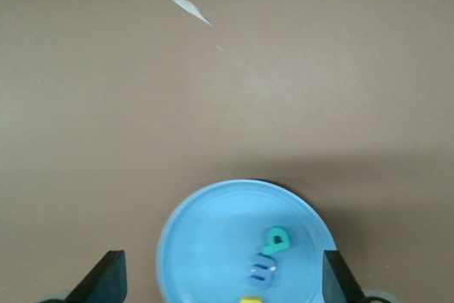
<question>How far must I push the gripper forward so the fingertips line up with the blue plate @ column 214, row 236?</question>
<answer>20.8 centimeters</answer>
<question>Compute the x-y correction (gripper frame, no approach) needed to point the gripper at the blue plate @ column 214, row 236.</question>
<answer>left: 2.7 centimeters, down: 7.5 centimeters</answer>
